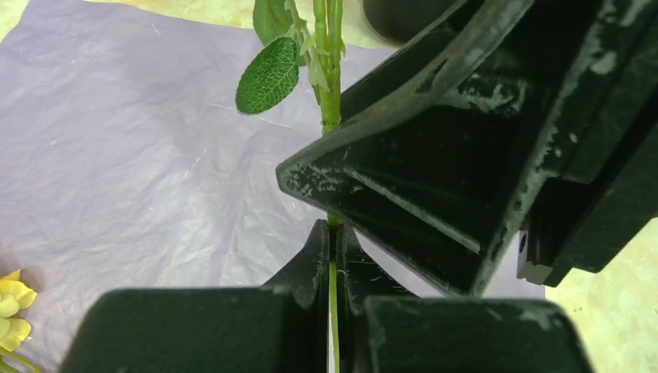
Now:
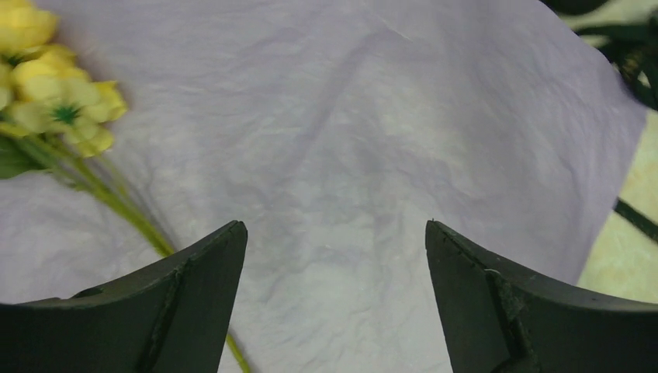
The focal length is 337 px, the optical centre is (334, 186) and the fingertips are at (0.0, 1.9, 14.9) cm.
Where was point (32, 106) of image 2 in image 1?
out of view
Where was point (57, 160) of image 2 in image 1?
out of view
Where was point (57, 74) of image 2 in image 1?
out of view
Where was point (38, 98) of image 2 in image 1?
out of view
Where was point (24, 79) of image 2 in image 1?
out of view
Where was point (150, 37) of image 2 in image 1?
[49, 215]
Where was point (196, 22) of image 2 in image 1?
[90, 185]
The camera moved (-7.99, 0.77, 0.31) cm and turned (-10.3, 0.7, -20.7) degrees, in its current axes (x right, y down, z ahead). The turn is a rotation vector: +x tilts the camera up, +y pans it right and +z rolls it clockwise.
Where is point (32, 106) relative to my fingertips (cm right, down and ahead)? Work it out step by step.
In image 1: out of view, so can't triangulate
Depth ≈ 21.5 cm
Right of the camera ≈ -19.6 cm
Down from the camera ≈ -5.2 cm
From the fingertips = (right, down, depth) - fingertips = (-19.6, -5.2, 21.5) - (0.0, 1.9, 14.9) = (-19.6, -7.1, 6.6) cm
Between the fingers? no
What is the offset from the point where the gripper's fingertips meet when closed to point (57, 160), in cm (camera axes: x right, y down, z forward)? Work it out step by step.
In image 1: out of view, so can't triangulate
Depth ≈ 24.1 cm
Right of the camera ≈ -20.1 cm
Down from the camera ≈ -1.9 cm
From the fingertips = (right, down, depth) - fingertips = (-20.1, -1.9, 24.1) - (0.0, 1.9, 14.9) = (-20.1, -3.8, 9.2) cm
Between the fingers? no
